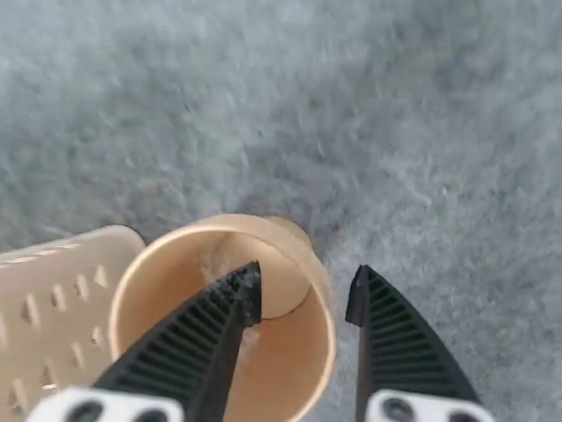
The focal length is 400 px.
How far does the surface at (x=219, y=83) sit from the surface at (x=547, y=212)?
approximately 18.9 cm

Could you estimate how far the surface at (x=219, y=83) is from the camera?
approximately 22.6 cm

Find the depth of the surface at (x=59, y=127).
approximately 24.5 cm

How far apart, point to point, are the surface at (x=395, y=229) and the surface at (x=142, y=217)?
approximately 15.0 cm

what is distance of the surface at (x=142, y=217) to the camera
approximately 24.5 cm

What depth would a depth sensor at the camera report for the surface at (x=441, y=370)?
approximately 8.7 cm

